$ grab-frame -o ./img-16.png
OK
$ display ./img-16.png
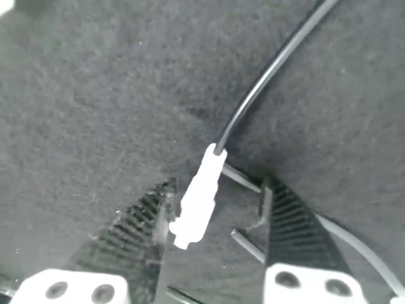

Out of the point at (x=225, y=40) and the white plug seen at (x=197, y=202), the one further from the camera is the white plug seen at (x=197, y=202).
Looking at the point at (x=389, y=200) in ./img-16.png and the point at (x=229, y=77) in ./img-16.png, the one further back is the point at (x=389, y=200) in ./img-16.png.
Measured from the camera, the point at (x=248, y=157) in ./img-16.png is 112 mm away.
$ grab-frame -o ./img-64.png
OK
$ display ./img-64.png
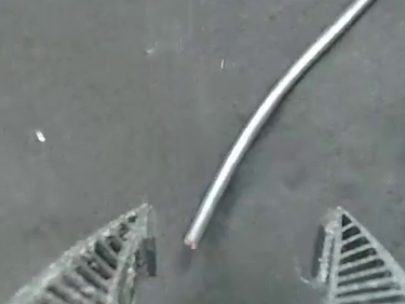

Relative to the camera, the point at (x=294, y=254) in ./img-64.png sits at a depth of 153 mm.
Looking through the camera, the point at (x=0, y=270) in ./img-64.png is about 153 mm away.
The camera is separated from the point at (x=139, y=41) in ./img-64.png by 169 mm.
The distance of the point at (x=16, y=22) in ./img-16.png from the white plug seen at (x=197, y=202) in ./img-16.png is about 86 mm.
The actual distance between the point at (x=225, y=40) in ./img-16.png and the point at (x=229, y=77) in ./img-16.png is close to 12 mm.
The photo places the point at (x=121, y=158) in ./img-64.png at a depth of 160 mm.
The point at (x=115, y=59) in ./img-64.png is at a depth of 167 mm.
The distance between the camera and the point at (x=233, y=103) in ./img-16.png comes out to 98 mm.
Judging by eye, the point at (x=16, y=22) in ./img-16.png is 91 mm from the camera.
